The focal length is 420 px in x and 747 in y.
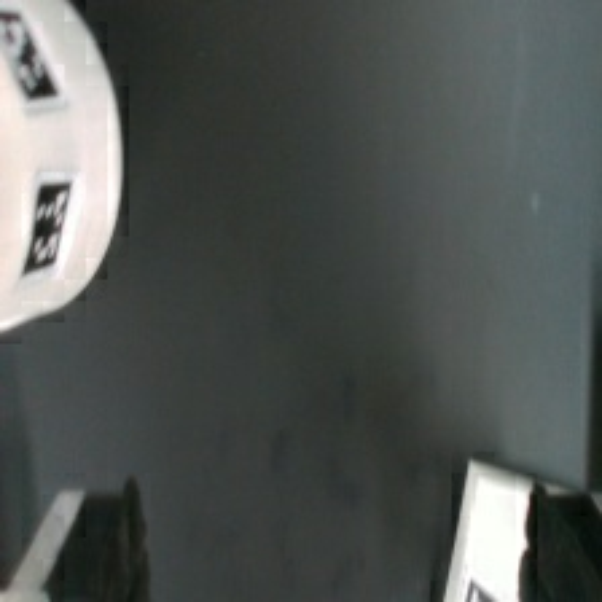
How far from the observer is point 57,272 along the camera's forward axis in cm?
16.9

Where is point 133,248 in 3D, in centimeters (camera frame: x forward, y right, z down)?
(20.4, -8.3, -1.3)

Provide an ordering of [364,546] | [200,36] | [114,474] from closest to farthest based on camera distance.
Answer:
[200,36] < [114,474] < [364,546]

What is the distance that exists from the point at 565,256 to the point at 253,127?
17.2cm

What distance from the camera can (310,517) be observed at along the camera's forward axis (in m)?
0.233

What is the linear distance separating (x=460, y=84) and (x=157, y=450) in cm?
18.6

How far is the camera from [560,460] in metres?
0.247

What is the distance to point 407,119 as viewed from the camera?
0.213m

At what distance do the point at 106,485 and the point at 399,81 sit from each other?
0.611ft

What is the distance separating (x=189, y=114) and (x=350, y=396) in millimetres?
115

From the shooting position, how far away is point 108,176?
18.8 centimetres

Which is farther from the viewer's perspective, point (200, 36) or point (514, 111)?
point (514, 111)

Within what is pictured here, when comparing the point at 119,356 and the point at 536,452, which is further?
the point at 536,452

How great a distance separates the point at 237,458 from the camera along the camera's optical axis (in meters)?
0.224

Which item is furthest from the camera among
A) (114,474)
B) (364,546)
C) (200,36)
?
(364,546)

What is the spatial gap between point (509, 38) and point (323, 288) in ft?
0.383

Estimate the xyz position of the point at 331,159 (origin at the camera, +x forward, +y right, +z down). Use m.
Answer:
(0.211, 0.013, -0.038)

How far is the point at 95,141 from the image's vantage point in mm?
177

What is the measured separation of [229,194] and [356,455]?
0.103m

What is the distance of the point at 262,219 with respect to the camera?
0.210 metres

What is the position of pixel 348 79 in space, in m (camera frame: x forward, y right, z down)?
(0.207, 0.021, -0.059)

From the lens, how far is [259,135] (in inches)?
8.07

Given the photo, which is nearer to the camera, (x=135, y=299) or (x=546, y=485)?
(x=135, y=299)
